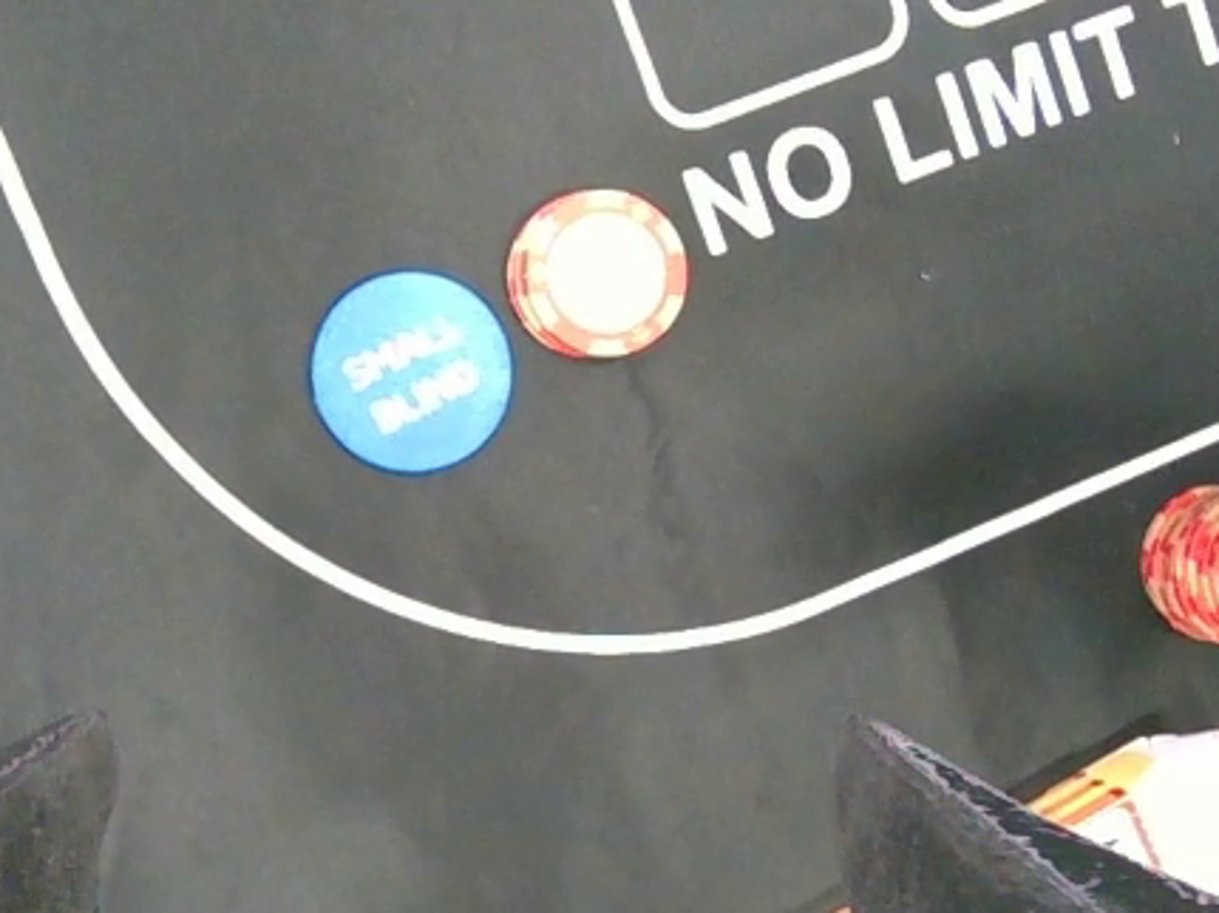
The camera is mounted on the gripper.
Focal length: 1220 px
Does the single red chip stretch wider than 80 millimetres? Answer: No
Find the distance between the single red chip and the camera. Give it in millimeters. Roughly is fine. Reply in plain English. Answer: Roughly 295 millimetres from the viewpoint.
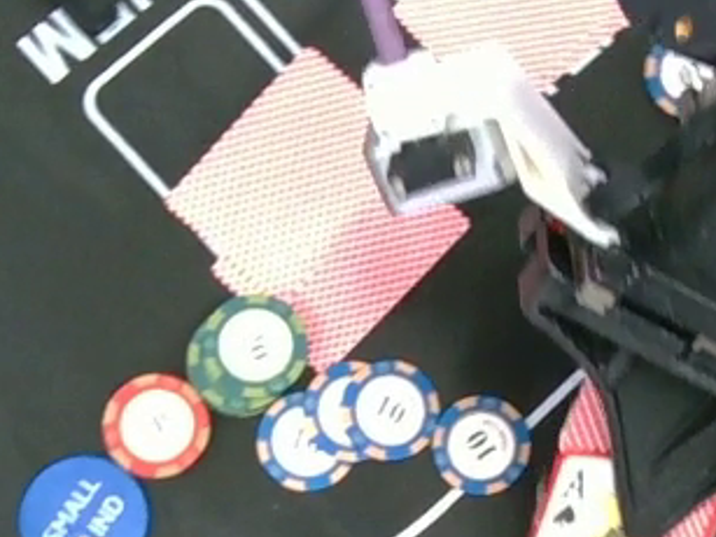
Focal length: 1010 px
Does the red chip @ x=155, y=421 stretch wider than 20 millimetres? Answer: Yes
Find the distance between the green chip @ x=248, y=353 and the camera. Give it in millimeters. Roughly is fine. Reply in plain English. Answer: Roughly 380 millimetres from the viewpoint.
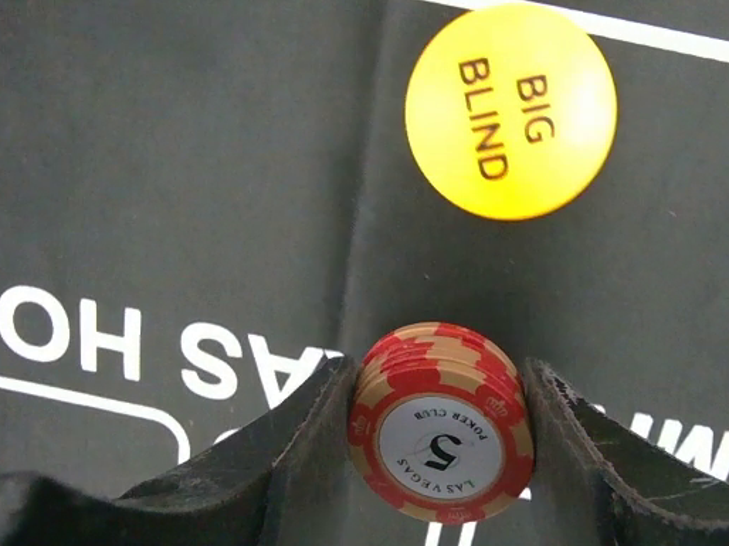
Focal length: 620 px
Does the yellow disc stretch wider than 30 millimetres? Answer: Yes
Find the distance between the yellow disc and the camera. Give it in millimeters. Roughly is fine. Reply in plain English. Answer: Roughly 143 millimetres from the viewpoint.
